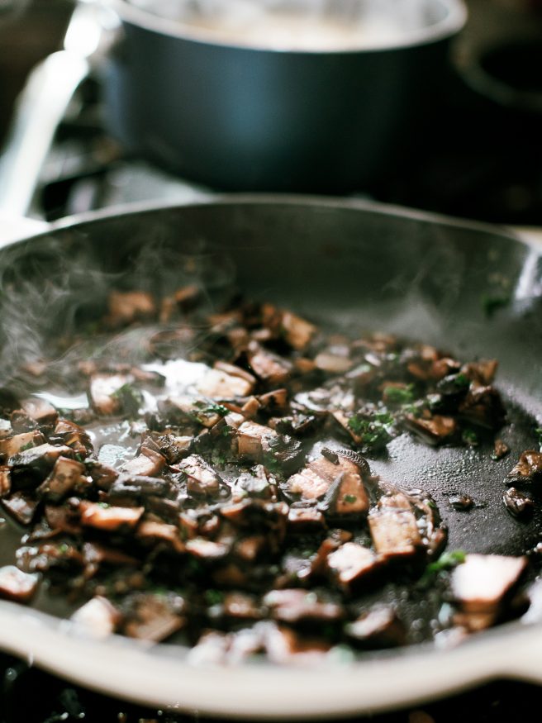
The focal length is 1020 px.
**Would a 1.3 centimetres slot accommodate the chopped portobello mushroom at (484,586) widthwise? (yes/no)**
no

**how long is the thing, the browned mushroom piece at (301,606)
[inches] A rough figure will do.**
Best guess, 1 inch.

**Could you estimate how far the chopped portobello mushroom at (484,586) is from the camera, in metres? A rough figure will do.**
That's 0.35 metres.

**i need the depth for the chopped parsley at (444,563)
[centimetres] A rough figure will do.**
Its depth is about 36 centimetres.

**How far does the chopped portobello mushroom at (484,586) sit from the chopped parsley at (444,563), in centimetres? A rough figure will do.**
2 centimetres

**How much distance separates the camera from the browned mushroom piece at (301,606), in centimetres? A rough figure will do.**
33 centimetres or so.

